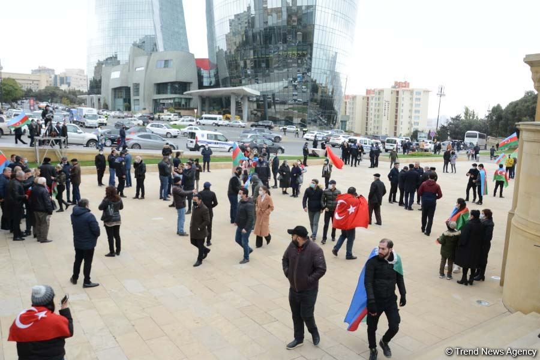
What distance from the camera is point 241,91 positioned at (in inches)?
3086

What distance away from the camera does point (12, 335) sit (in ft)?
12.2

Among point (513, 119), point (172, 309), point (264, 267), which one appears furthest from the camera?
point (513, 119)

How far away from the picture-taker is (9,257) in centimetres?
898

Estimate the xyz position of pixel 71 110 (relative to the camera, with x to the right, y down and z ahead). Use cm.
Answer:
(-2389, -835, 4972)

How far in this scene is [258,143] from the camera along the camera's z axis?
1380 inches

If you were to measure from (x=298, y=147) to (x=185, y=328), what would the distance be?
1471 inches

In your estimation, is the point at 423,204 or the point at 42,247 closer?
the point at 42,247

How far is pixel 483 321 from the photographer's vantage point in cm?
666

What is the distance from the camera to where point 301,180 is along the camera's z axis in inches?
685

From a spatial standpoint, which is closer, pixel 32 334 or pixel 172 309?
pixel 32 334

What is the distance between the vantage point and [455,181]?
24531 millimetres

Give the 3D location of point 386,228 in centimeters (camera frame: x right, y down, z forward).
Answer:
(359, 149, 1270)

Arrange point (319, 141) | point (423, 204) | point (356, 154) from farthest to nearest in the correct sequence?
point (319, 141) > point (356, 154) > point (423, 204)

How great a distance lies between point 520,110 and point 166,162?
209ft

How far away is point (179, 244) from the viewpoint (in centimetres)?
1034

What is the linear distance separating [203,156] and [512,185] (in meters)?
18.1

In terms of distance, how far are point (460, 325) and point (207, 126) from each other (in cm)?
5979

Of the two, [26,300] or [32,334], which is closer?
[32,334]

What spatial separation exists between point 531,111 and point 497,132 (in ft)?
42.9

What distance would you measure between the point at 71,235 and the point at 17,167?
84.5 inches

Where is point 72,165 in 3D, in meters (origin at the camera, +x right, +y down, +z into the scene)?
(-6.48, -0.46, 13.57)

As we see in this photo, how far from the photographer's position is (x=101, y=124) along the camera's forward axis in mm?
48438
